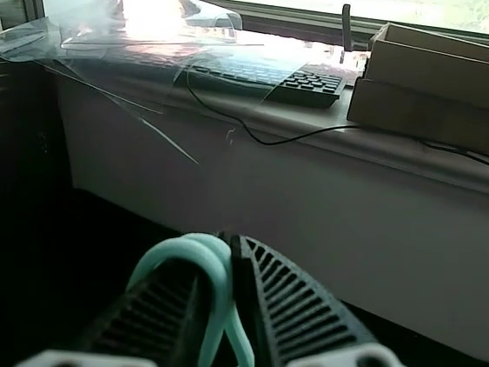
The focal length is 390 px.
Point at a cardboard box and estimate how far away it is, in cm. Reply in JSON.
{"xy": [380, 104], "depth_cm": 43.0}
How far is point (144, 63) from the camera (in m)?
0.499
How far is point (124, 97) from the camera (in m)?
0.519
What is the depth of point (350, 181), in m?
0.455
